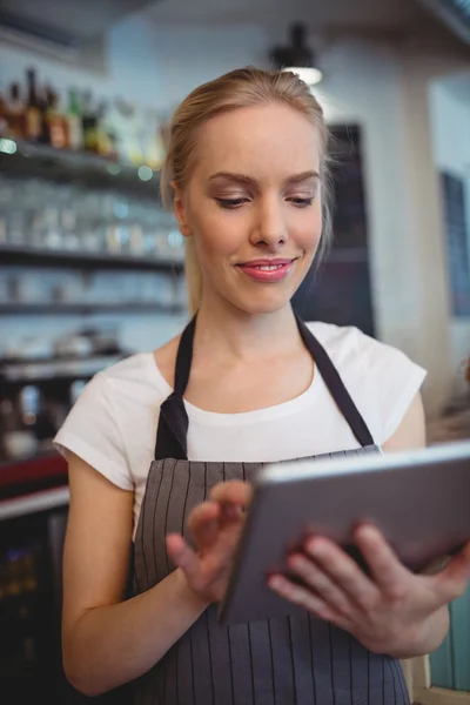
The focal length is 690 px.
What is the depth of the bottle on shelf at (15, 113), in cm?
306.8
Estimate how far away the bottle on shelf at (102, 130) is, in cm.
342.0
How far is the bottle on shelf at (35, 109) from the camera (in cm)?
314.8
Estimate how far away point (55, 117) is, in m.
3.172
